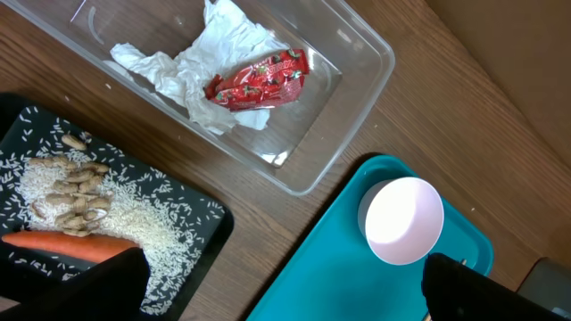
> If a vertical line is drawn on the image halfway between the carrot and the red wrapper, is the red wrapper to its right or left?
right
> Which way must the camera pan, right or left, for the carrot to arrive at the middle of the frame?
left
